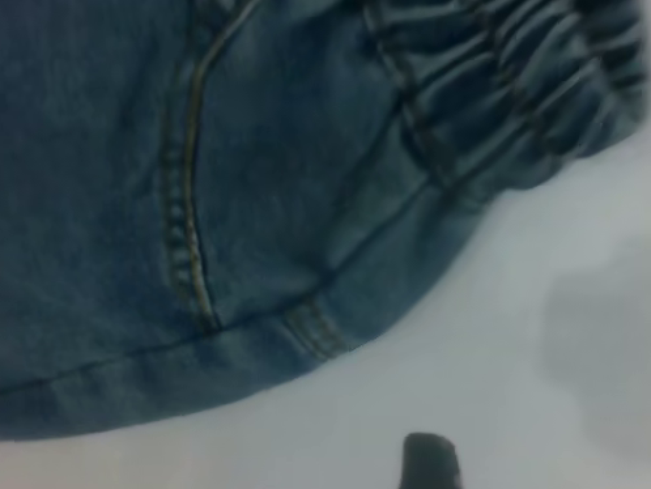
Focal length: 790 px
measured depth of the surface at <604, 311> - 8 inches
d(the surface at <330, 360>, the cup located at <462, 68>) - cup not visible
